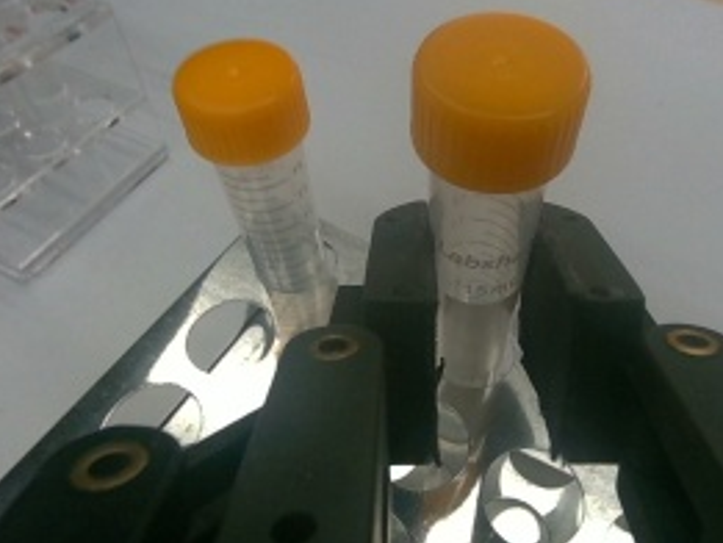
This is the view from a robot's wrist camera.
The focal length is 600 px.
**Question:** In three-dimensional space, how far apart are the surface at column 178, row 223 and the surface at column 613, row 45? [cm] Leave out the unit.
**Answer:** 25.0

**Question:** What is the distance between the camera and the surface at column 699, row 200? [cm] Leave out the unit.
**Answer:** 24.9

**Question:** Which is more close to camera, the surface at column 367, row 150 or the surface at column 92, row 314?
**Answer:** surface at column 92, row 314

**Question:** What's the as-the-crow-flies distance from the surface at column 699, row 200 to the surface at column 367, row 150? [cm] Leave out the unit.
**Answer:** 15.0

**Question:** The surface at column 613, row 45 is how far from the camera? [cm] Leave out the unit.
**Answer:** 32.2

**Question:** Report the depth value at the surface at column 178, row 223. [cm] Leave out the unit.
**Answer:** 25.3

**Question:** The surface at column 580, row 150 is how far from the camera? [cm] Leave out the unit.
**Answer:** 27.0

